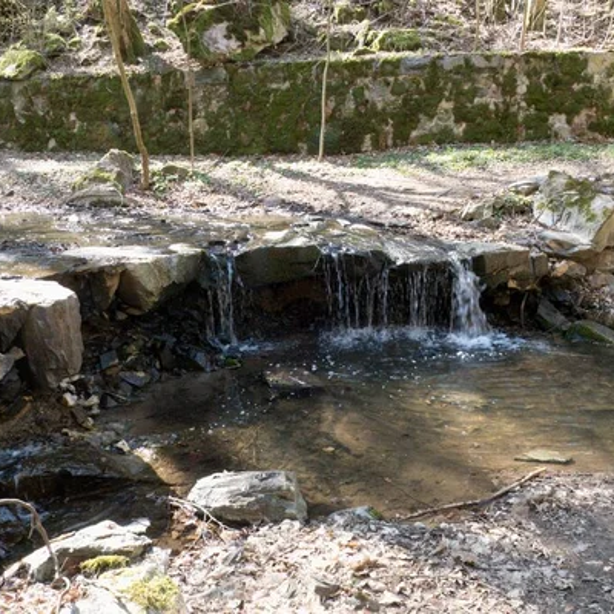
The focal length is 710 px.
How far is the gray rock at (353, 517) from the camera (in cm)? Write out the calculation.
Edges: (326, 518), (380, 515)
Physical span ~ 31.1 cm
Span in the image = sqrt((380 - 326)**2 + (518 - 515)**2) = 54 px
Depth = focal length * physical span / span in the image = 710 * 31.1 / 54 = 408.9 cm
